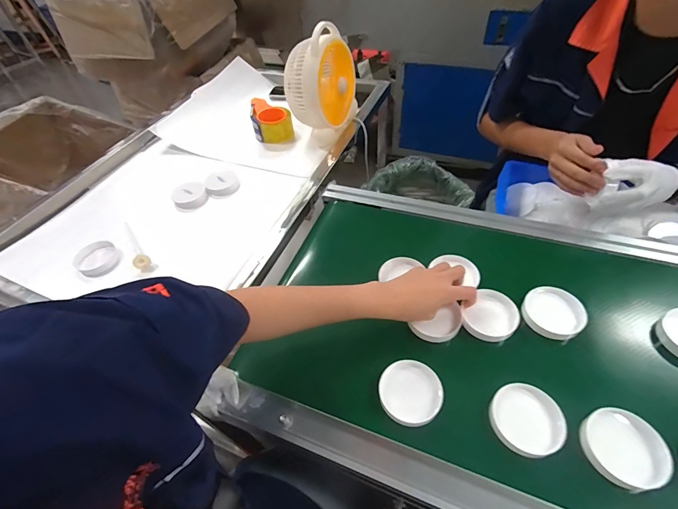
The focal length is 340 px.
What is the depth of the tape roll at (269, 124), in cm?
94.5
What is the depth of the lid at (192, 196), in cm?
79.5
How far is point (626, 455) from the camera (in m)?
0.366
